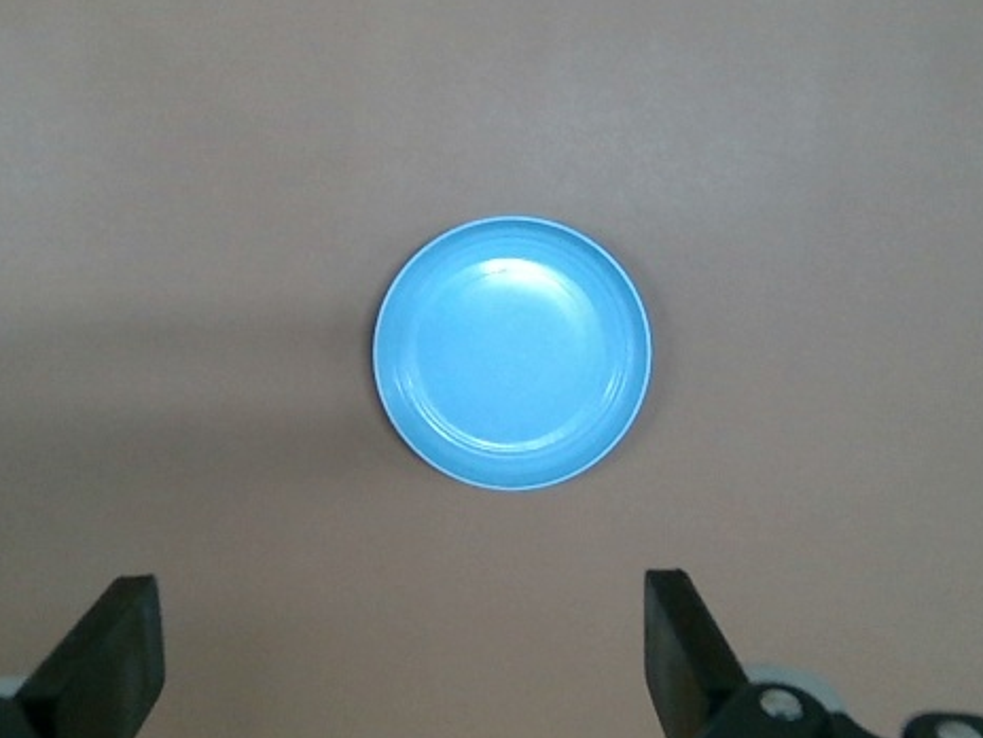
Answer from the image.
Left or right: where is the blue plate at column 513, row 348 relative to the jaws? right
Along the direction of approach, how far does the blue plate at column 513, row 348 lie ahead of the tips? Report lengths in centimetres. 43.5
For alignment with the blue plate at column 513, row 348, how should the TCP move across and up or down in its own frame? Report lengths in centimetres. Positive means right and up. (5.4, -3.9)
